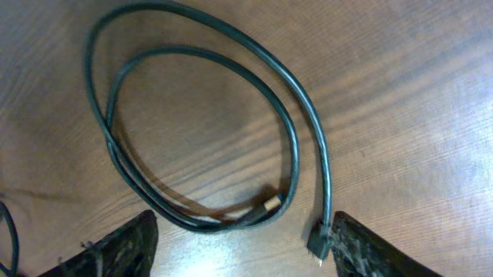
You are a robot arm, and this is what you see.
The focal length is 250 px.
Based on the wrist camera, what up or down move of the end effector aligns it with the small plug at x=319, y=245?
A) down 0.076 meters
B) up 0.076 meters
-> A) down 0.076 meters
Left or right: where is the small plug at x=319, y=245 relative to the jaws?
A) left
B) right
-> B) right
